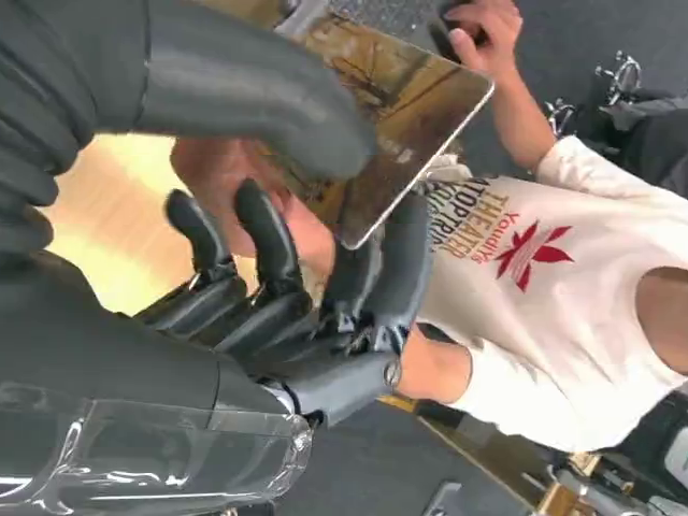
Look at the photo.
Operator: Am I right that pixel 500,206 is closer to the camera than pixel 581,378, or not? Yes or no?
Robot: No.
Operator: Pixel 497,384 closer than 30 cm to the lens? Yes or no?
Robot: No.
Operator: what depth is pixel 644,389 at
Report lengths in centimetres.
Robot: Around 57.1 cm.
Operator: What's the distance from my viewpoint to pixel 546,216? Report lengths in centimetres.
Robot: Around 70.5 cm.
Operator: Find the distance between pixel 546,216 and pixel 604,228. Report lengths in centimetres.
Robot: Around 8.6 cm.
Operator: Now find how far pixel 500,206 is from pixel 581,378. Report lengths in centimetres.
Robot: Around 30.1 cm.
Operator: Find the real distance, not the image one, between pixel 644,389 and pixel 497,384. Report lengths in centimetres.
Robot: Around 19.0 cm.
Operator: What's the distance from my viewpoint to pixel 604,228? Report lengths in centimetres.
Robot: Around 64.8 cm.
